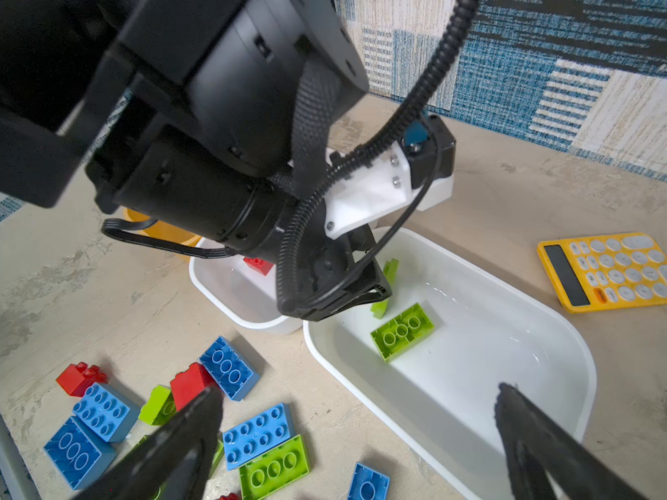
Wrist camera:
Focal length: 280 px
If the end effector travels 11 centimeters straight along where it's pointed, does it stop short of the red lego located at 78,377?
Yes
Report the horizontal and vertical correction that brings the gripper in line with the lime green studded plastic brick located at 281,466. Tell me briefly.
Move the gripper 7.2 centimeters to the left and 21.0 centimeters down.
Left or right of the gripper: the lime green lego located at 159,410? Tell me briefly.
The lime green lego located at 159,410? left.
Along the tool's pointing axis, how far past the tip is the lime green studded plastic brick located at 281,466? Tell me briefly.
About 9.1 centimeters, forward only.
Does the red lego located at 78,377 lie left or right of the jaws? Tell me briefly.
For the red lego located at 78,377, it's left.
